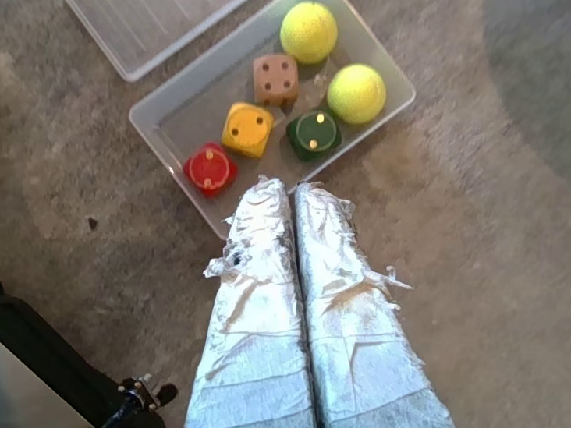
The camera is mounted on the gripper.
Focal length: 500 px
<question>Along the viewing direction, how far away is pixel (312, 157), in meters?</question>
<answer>The camera is 0.582 meters from pixel (312, 157).</answer>
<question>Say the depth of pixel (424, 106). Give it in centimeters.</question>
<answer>I'd estimate 63.7 centimeters.</answer>
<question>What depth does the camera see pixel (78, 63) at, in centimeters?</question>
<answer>Estimated at 61.0 centimeters.</answer>
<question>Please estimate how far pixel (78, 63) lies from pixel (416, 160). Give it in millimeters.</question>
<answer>Straight line: 436 millimeters.</answer>
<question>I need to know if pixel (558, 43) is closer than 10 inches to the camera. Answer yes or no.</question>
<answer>No.</answer>
